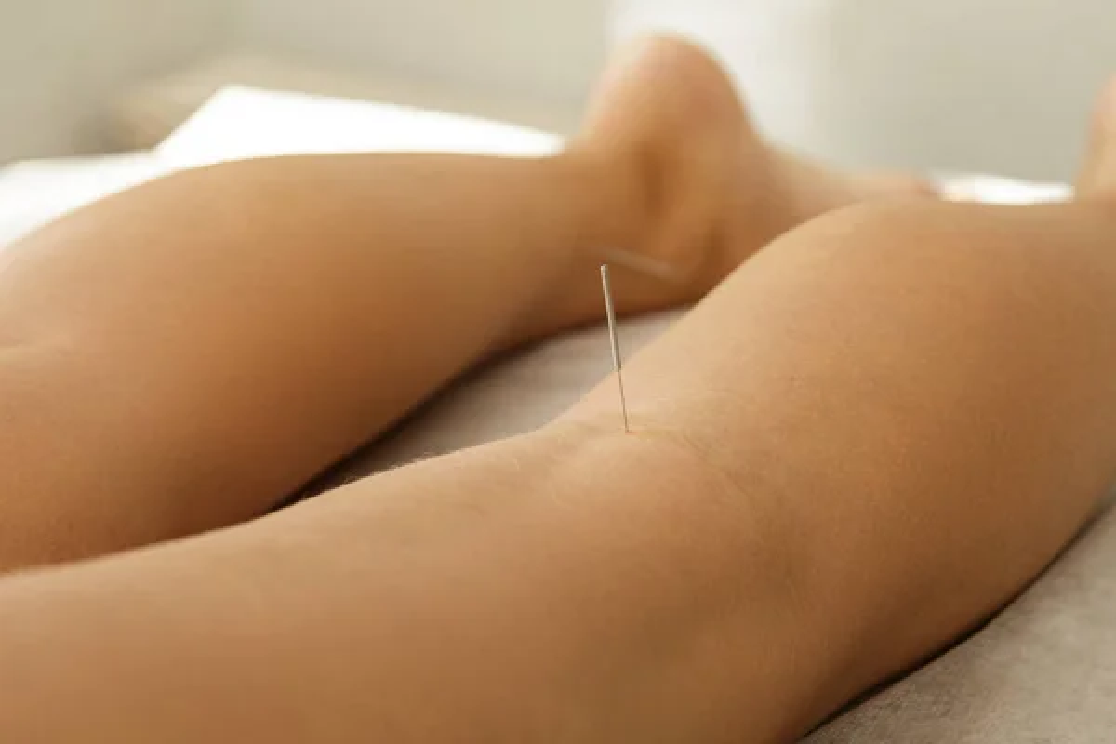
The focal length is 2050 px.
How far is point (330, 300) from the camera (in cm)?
54.0
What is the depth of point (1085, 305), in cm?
53.6
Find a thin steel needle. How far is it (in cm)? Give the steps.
Pixel: (614, 341)
Endpoints: (605, 265), (627, 432)
Span in pixels = sqrt((627 - 605)**2 + (432 - 265)**2) = 168 px
Actual span ~ 4.0 cm
Depth = focal length * actual span / span in pixels = 2050 * 4.0 / 168 = 48.8 cm
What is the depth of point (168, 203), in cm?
54.4
